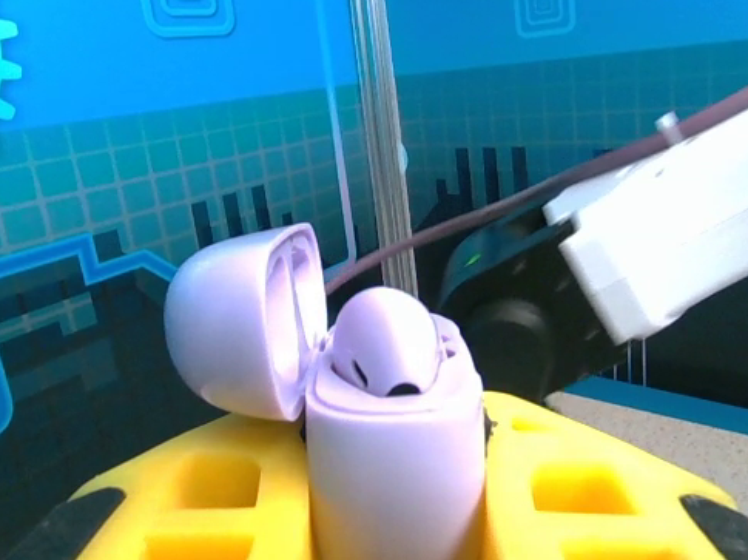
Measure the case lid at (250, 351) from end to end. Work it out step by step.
True span ~ 2.2 cm
Edges: (234, 237), (260, 417)
Apparent span = sqrt((260 - 234)**2 + (417 - 237)**2) = 182 px
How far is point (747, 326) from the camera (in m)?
0.663
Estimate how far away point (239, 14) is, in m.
0.712
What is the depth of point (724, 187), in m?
0.216
